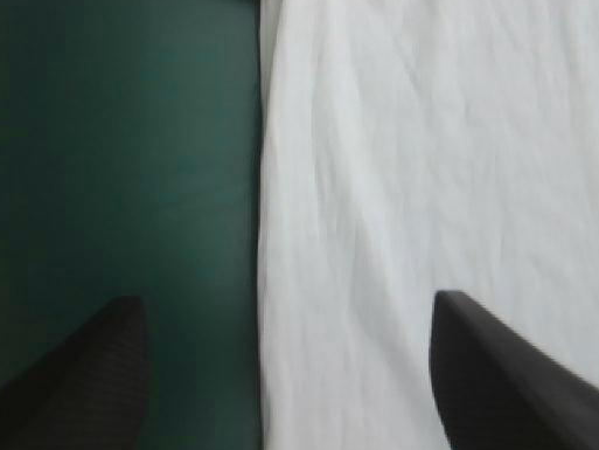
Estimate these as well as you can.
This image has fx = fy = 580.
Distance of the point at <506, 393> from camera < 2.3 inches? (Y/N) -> N
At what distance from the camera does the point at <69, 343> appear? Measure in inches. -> approx. 3.8 inches
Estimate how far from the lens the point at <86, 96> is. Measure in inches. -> approx. 8.4 inches
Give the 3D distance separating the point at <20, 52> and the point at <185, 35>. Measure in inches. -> approx. 2.4 inches
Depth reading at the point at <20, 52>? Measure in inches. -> approx. 8.2 inches
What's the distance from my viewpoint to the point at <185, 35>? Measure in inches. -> approx. 8.8 inches
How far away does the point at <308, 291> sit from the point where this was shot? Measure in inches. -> approx. 8.9 inches
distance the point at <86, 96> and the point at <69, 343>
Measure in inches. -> approx. 5.6 inches
